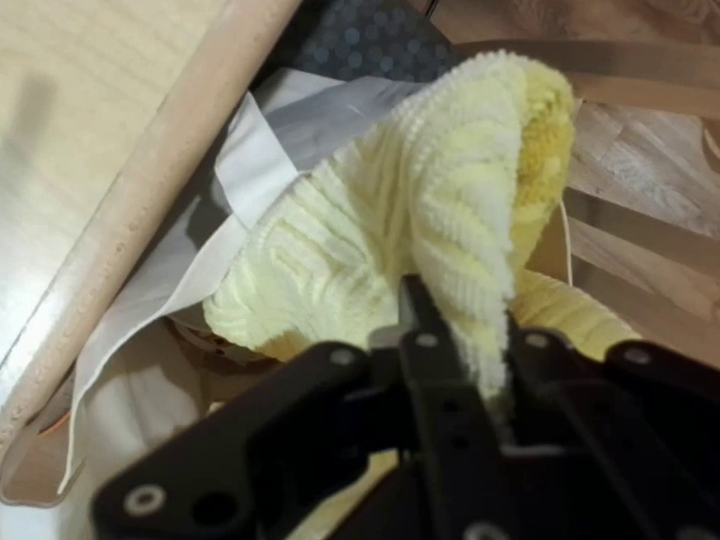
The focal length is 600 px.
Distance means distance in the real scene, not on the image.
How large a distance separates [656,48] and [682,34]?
0.848 meters

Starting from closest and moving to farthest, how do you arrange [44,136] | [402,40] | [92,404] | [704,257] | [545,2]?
[44,136], [92,404], [704,257], [402,40], [545,2]

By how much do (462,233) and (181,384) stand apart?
0.374 m

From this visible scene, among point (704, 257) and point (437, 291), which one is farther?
point (704, 257)

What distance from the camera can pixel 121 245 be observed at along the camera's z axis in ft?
0.860

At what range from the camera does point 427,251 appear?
151 millimetres

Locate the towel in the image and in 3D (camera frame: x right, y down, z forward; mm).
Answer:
(338, 251), at (-6, -6, 178)

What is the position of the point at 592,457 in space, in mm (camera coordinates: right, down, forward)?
(33, 27, 88)

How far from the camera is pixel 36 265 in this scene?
25.3cm

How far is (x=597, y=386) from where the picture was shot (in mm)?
105

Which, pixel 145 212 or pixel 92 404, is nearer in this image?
pixel 145 212

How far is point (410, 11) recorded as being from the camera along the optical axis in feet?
1.857

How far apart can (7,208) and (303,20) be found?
1.189ft

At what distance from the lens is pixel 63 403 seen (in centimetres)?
29.0

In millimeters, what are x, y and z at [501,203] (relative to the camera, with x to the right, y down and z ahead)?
(34, -16, 147)

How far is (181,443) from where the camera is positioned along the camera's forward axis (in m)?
0.094

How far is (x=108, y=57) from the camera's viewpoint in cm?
23.6

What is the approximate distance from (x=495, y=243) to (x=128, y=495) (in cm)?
9.5
